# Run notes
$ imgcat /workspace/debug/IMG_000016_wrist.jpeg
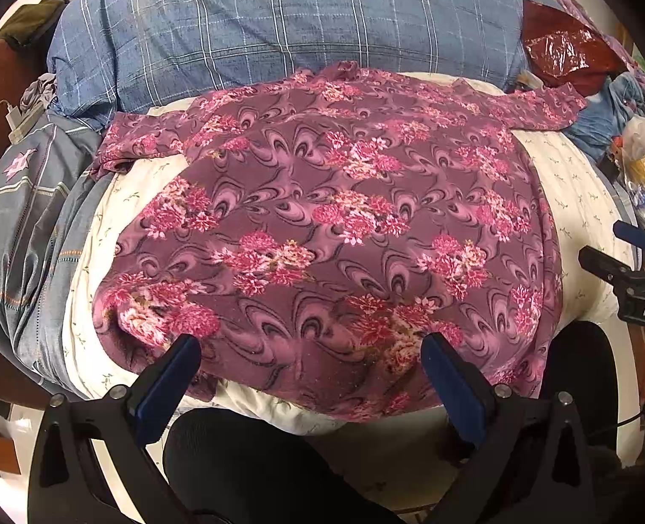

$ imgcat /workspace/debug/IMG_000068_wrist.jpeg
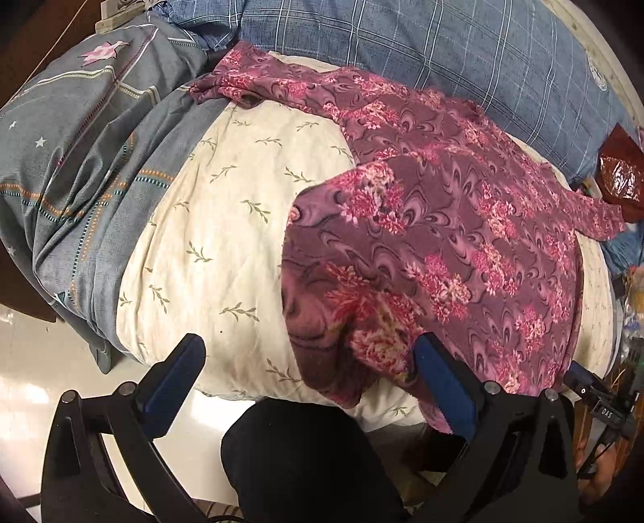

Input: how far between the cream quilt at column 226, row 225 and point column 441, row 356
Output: I get 7.0 inches.
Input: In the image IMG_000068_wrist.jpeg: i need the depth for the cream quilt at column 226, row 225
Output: Depth: 7.7 inches.
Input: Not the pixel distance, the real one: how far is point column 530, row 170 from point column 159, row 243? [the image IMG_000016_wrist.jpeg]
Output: I'd say 17.3 inches.
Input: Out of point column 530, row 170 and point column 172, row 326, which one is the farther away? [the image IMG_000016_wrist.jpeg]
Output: Point column 530, row 170, it's more distant.
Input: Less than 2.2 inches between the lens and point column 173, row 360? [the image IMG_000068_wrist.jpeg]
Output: No
